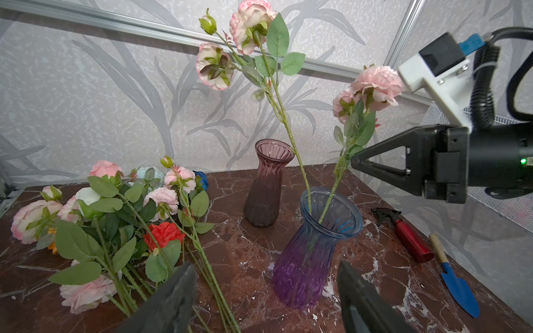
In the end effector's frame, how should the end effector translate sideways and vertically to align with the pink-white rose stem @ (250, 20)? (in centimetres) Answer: Move the gripper 1.6 centimeters left and 13.8 centimeters up.
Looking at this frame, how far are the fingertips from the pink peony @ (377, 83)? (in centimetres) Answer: Looks like 31.0 centimeters.
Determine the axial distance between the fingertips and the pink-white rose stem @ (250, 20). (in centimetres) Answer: About 23.8 centimeters.
